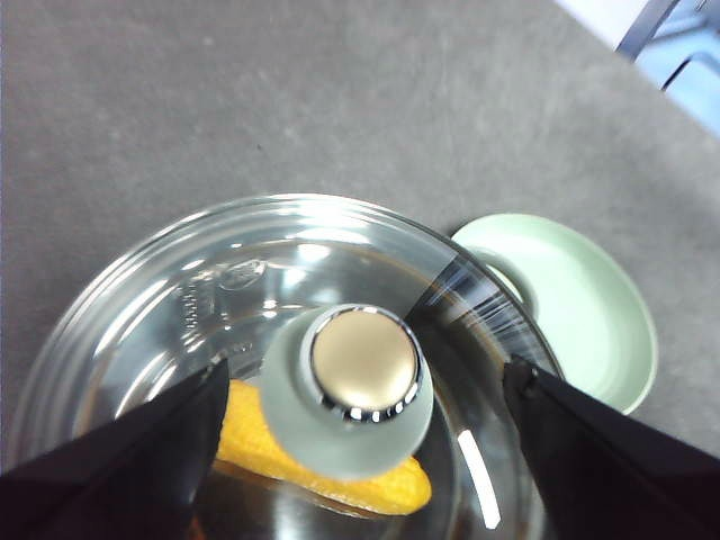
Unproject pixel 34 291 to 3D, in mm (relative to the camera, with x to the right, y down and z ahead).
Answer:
(-239, 15, 367)

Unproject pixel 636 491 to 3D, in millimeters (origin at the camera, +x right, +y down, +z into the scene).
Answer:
(41, 34, 80)

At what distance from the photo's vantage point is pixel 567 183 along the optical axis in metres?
0.57

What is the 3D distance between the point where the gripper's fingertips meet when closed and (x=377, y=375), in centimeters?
4.7

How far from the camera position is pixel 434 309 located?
300 mm

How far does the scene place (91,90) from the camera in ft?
1.58

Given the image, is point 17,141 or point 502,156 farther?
point 502,156

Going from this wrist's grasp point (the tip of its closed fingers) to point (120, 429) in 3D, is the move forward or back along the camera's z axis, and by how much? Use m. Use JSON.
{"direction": "back", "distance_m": 0.040}

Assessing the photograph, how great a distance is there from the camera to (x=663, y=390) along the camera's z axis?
0.45 metres

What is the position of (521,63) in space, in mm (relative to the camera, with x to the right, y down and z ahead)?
(204, -276, 683)

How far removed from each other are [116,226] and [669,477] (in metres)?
0.42

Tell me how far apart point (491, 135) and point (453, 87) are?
0.275ft

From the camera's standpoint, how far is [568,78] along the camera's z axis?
689mm

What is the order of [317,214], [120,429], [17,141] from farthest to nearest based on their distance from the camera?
[17,141] > [317,214] > [120,429]

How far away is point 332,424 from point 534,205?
42.5 cm

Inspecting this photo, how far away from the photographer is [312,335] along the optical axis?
0.18m

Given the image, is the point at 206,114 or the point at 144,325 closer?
the point at 144,325

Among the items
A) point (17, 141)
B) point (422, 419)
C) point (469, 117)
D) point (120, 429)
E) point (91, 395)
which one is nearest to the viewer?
point (120, 429)

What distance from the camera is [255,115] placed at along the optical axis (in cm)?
51.3

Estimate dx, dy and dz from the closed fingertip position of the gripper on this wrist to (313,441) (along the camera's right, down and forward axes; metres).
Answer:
(-0.019, 0.033, 0.048)

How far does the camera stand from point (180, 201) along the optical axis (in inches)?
17.11

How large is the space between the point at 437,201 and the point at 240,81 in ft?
0.79

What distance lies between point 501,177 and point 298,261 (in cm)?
33.1

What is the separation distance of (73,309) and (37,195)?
0.779ft

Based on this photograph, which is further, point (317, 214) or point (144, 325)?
point (317, 214)

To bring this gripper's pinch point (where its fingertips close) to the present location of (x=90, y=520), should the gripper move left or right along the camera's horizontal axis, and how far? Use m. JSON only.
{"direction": "left", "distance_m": 0.041}

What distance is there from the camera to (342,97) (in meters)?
0.56
